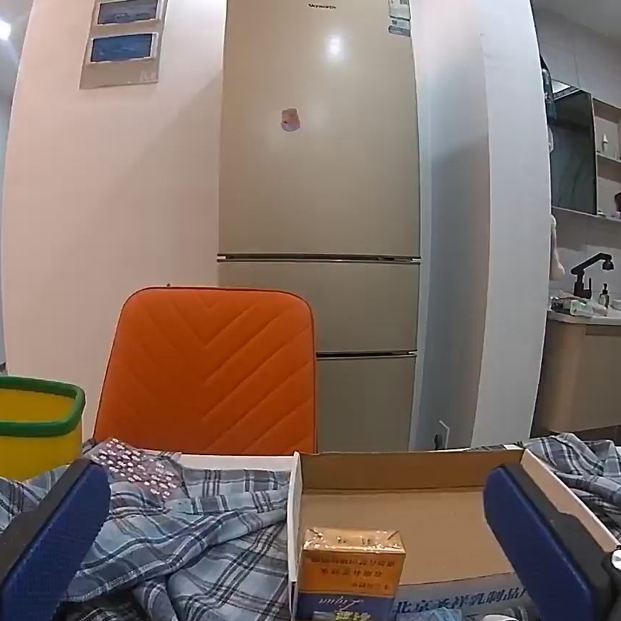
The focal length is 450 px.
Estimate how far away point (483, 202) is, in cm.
121.4
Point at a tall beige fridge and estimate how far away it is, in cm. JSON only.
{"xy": [321, 158], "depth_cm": 103.9}
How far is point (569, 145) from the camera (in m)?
1.528
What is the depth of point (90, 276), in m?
1.514
